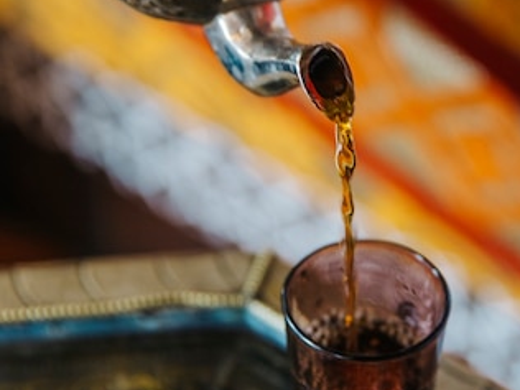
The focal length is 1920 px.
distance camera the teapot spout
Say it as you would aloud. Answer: seventy centimetres
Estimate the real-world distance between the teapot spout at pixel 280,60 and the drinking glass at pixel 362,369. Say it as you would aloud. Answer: thirteen centimetres
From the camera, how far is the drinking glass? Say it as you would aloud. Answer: seventy-four centimetres
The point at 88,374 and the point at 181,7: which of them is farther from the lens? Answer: the point at 88,374
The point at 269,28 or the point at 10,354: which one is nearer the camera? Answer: the point at 269,28
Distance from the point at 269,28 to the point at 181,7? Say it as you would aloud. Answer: three centimetres
